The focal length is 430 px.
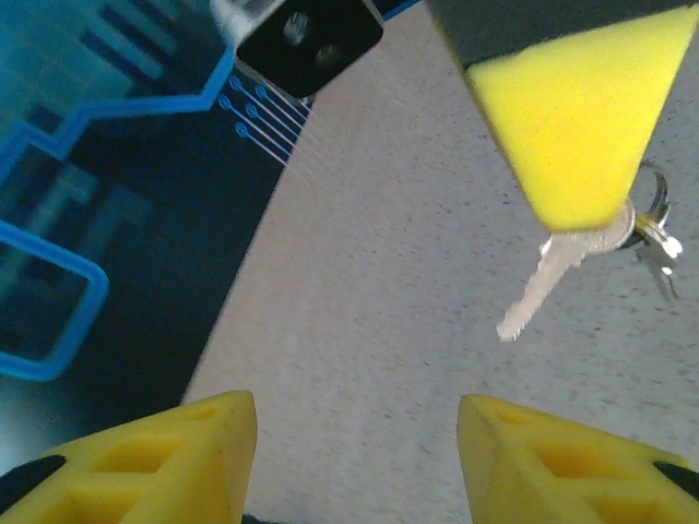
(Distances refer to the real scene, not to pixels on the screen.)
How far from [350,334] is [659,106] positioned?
0.335 metres

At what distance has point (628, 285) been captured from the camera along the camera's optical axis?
0.249 metres

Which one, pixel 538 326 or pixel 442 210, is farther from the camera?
pixel 442 210

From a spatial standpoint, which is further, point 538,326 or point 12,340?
point 12,340

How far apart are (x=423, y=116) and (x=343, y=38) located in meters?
0.356

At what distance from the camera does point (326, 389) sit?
0.375m

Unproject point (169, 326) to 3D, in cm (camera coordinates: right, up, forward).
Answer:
(-22.7, -8.3, 53.6)

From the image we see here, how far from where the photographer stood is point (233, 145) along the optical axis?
61.2 cm

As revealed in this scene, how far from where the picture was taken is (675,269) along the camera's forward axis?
0.775ft

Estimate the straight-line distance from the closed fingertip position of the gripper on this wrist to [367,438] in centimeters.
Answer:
24.9

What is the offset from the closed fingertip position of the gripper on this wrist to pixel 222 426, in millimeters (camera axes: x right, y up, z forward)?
(-24, 5, -19)

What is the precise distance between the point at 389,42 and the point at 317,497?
0.599m

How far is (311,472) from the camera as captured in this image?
1.121 feet

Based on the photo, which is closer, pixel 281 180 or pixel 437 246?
pixel 437 246

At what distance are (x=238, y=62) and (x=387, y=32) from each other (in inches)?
23.63

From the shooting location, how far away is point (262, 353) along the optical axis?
18.35 inches

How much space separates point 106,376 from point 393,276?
355 mm

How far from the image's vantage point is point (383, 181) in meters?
0.466

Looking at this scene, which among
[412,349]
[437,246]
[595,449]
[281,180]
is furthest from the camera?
[281,180]

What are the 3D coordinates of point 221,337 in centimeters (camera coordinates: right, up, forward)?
(-16.4, -9.8, 54.4)

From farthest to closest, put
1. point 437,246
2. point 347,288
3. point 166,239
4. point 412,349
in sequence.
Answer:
point 166,239
point 347,288
point 437,246
point 412,349

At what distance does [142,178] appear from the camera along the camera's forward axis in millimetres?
524

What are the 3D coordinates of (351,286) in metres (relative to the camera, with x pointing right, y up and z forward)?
(0.002, -0.025, 0.419)

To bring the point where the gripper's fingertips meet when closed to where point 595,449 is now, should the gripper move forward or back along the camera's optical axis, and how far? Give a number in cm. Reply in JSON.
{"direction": "back", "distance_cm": 2.6}

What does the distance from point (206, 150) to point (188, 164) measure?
0.117ft

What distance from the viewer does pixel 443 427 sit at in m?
0.284

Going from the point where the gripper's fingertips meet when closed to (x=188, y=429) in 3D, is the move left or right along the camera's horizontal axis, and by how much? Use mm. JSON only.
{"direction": "left", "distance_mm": 29}
